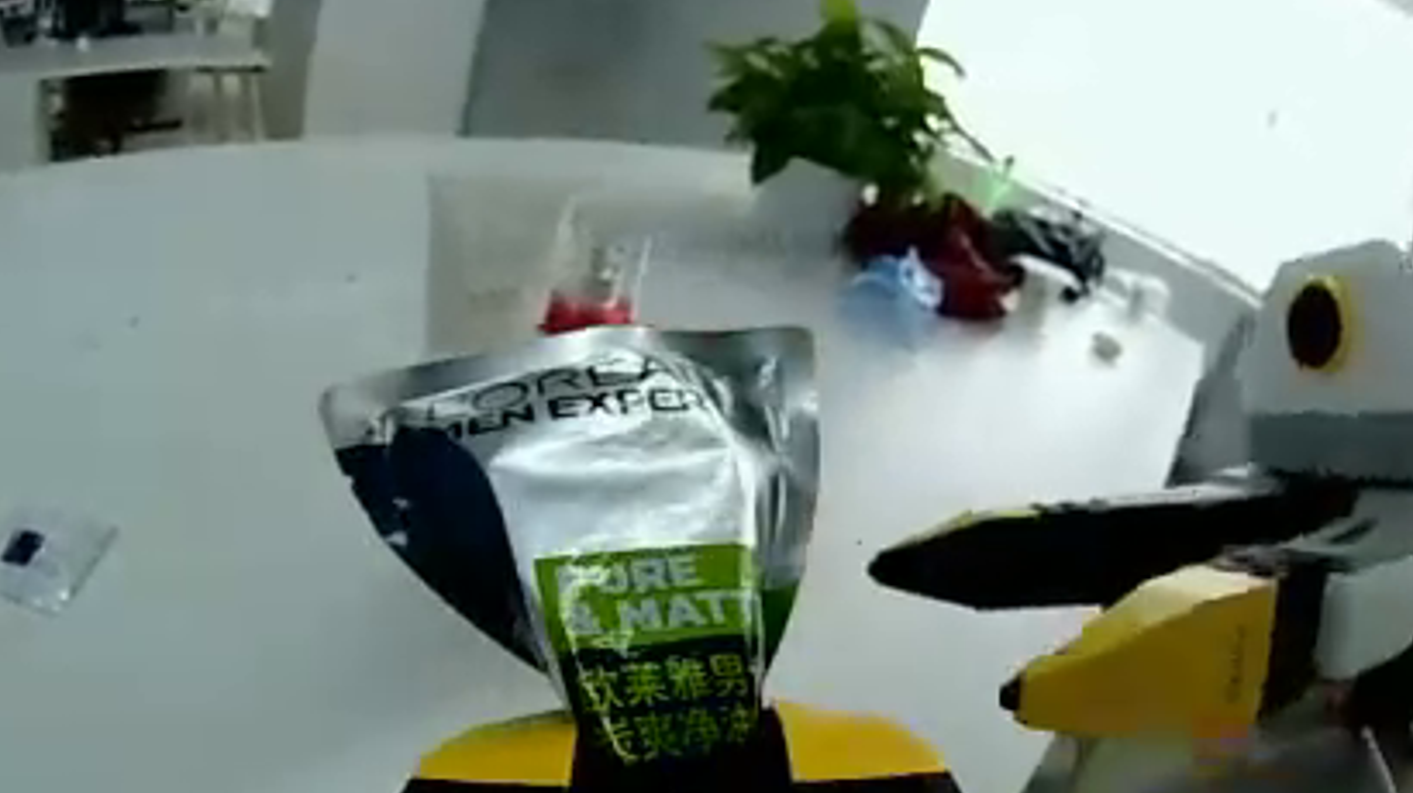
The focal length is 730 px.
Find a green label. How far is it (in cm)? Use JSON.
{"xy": [673, 594], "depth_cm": 10.2}
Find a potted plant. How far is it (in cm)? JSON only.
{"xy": [842, 118], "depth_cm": 83.0}
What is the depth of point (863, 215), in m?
1.033
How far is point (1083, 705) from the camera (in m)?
0.092
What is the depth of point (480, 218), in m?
0.250
